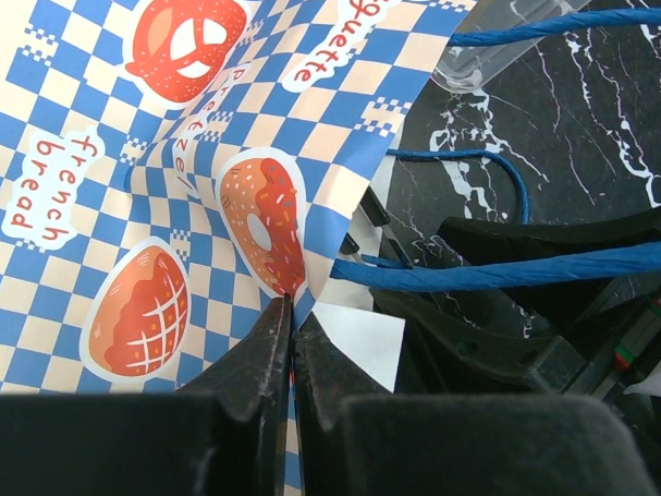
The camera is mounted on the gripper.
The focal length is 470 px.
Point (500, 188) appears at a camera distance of 13 in.
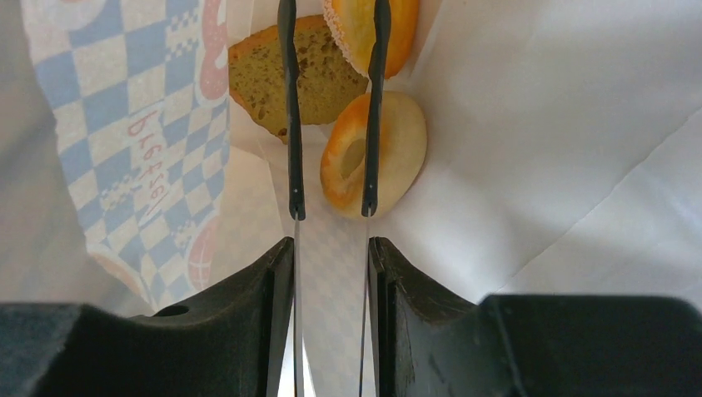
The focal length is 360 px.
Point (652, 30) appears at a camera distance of 5 in.
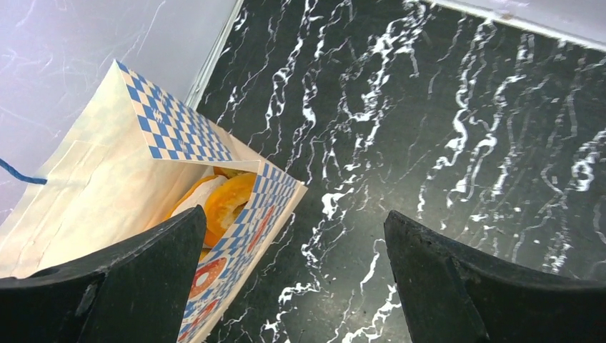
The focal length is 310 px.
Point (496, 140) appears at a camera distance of 17 in.
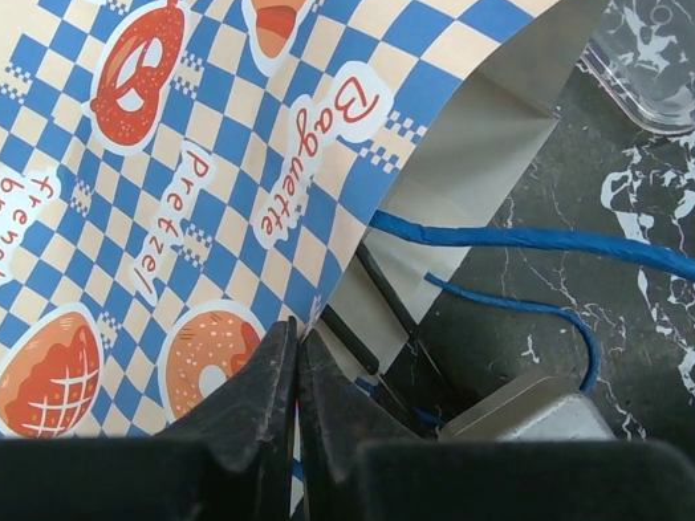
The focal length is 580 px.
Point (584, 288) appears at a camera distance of 13 in.
